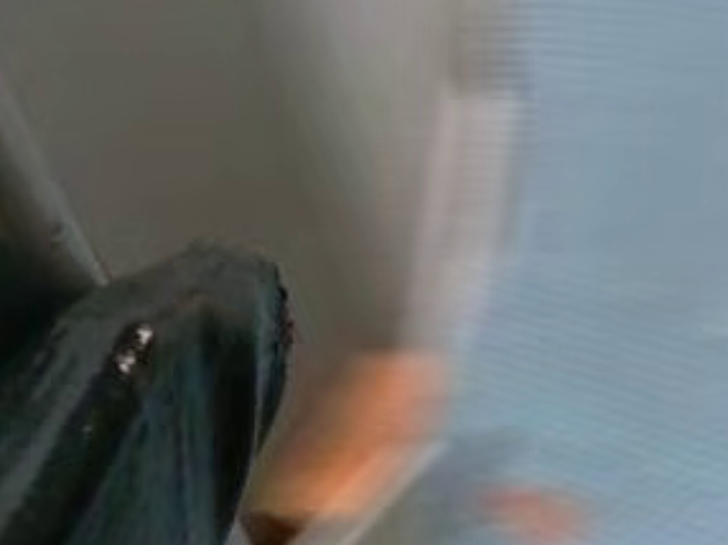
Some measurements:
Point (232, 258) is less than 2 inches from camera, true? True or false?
False
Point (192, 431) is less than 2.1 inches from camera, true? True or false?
False
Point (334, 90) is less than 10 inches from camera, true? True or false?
False
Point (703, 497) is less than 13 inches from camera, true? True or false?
False
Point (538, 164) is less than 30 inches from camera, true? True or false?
True
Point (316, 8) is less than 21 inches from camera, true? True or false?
False
